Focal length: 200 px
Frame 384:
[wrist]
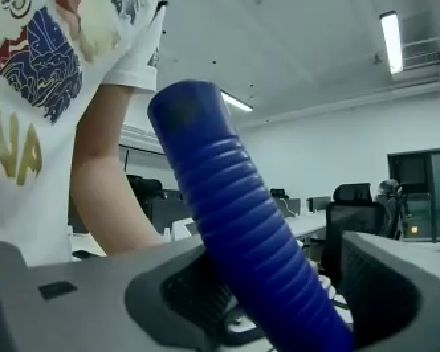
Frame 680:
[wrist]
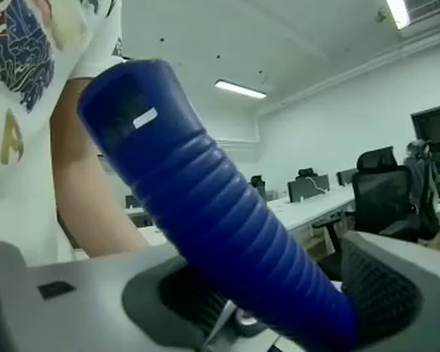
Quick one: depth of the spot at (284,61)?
Depth: 12 ft.
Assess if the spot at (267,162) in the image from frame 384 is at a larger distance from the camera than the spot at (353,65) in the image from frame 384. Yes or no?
yes
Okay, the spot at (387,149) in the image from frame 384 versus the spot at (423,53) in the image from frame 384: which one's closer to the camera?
the spot at (423,53) in the image from frame 384
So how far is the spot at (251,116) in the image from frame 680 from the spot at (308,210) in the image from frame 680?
Roughly 14 ft.
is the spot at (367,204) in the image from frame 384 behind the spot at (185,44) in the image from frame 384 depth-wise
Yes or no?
no
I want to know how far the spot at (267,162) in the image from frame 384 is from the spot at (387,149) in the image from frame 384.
Around 10 ft, point to point.
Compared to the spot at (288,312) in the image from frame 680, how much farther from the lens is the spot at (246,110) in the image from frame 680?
The spot at (246,110) in the image from frame 680 sits 18 ft further back.
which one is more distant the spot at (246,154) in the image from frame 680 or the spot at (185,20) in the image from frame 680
The spot at (246,154) in the image from frame 680 is deeper.
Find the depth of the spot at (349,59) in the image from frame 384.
It's about 8 ft away.
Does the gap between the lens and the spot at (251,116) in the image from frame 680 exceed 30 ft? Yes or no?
no
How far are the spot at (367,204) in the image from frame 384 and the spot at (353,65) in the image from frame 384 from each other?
They're about 10 ft apart.
